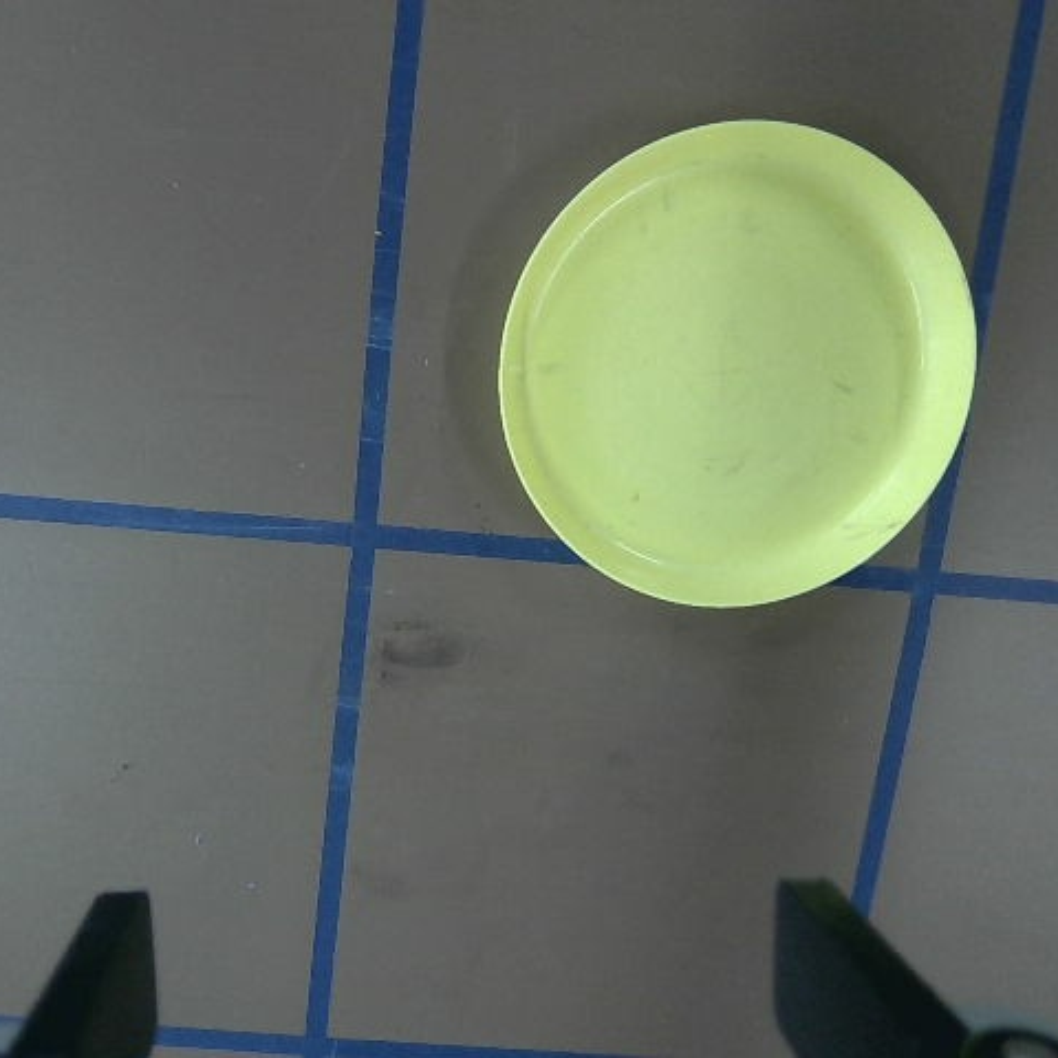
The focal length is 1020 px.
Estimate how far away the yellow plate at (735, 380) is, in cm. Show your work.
Real size ≈ 18.5 cm
Edge pixels: (562, 538), (911, 189)
Size in the image = √((911 - 562)² + (538 - 189)²) = 494 px
Depth = focal length · real size / size in the image = 1020 · 18.5 / 494 = 38.2 cm
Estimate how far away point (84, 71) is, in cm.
38.2
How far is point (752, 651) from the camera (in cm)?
43.3
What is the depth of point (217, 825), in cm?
44.4
